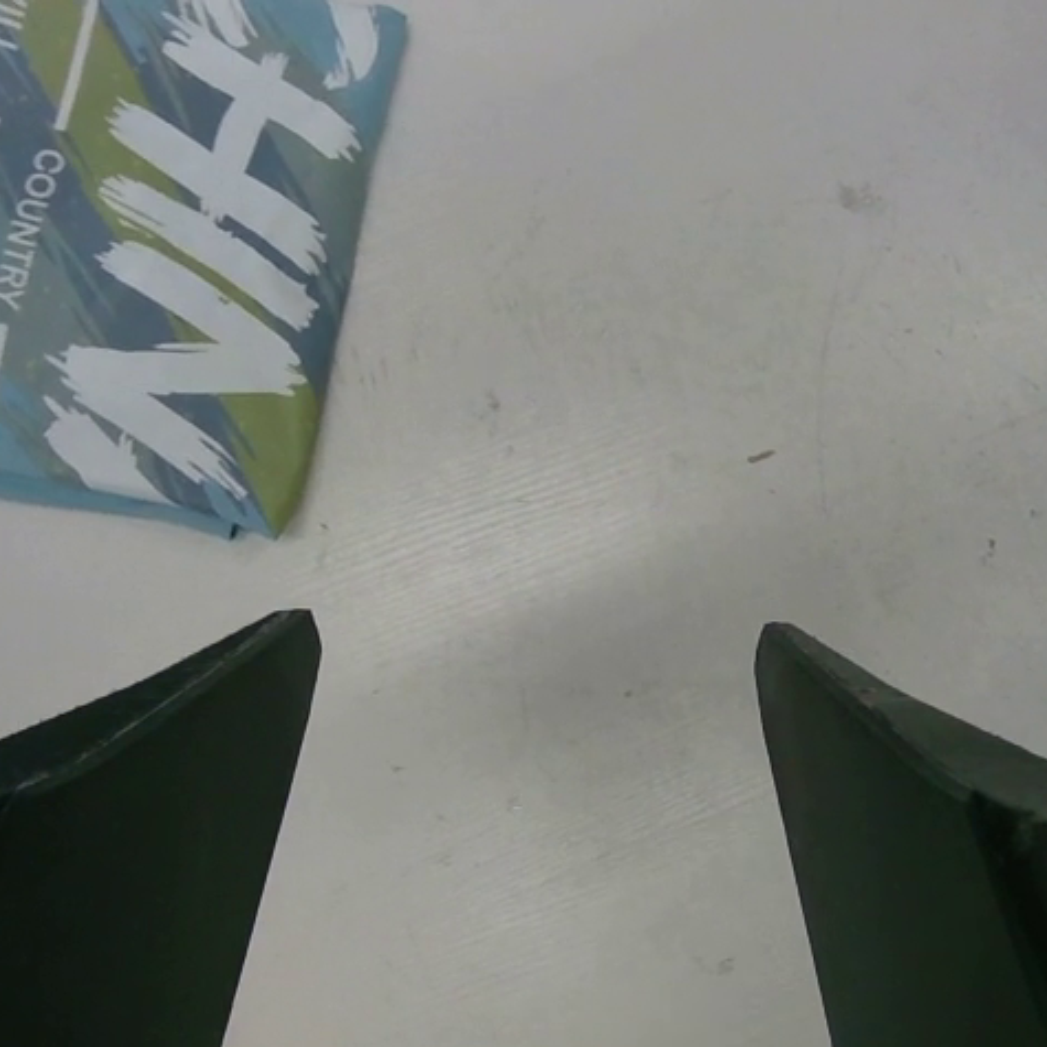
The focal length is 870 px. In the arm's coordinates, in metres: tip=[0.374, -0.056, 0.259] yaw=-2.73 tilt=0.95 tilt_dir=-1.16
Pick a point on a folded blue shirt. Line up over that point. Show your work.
Folded blue shirt: at (126, 243)
Where the gripper would land: (558, 612)
Error right in the image: about -0.194 m
Error up in the image: about 0.162 m
Image right, in the arm's axes = (cos(yaw), sin(yaw)) = (cos(-2.73), sin(-2.73)) = (-0.916, -0.400)
Image up, in the arm's axes = (-sin(yaw), cos(yaw)) = (0.400, -0.916)
Move = error right * image right + error up * image up = -0.194 * (-0.916, -0.400) + 0.162 * (0.400, -0.916) = (0.243, -0.071) m
Target = tip + move = (0.374, -0.056) + (0.243, -0.071) = (0.617, -0.127) m
Length of the move = sqrt(0.243^2 + (-0.071)^2) = 0.253 m
Lined up to begin with (within 0.02 m)? 0.253 >= 0.02, so no
